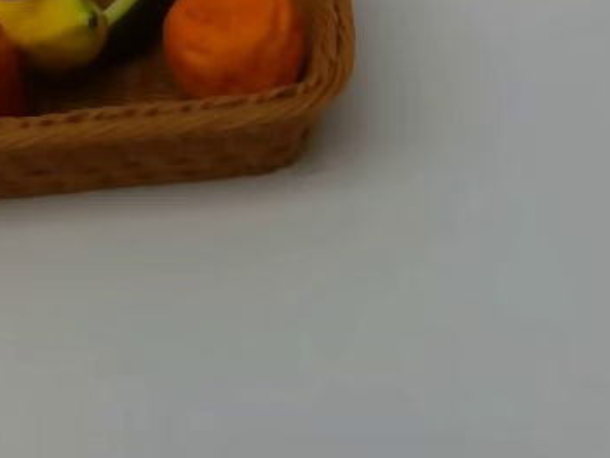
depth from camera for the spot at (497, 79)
about 58.0 cm

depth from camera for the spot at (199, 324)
about 48.1 cm

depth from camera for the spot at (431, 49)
about 60.6 cm

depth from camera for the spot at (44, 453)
about 44.1 cm

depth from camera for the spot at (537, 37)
about 60.2 cm

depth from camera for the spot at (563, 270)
about 47.8 cm

